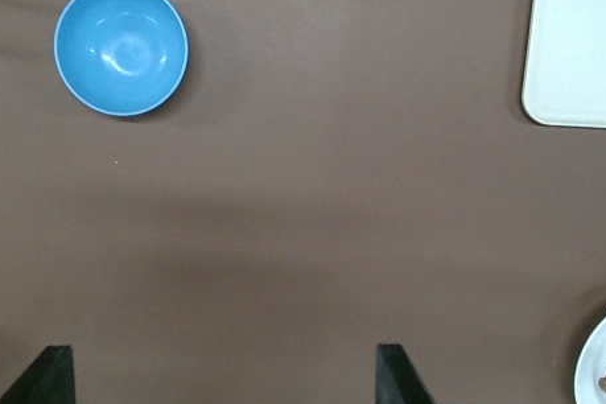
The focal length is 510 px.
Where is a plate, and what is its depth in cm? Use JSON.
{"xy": [602, 40], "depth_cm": 56.2}
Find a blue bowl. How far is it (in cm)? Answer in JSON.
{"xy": [120, 37], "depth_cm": 54.7}
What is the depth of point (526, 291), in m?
0.603
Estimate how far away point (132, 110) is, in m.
0.540
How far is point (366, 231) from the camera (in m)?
0.591
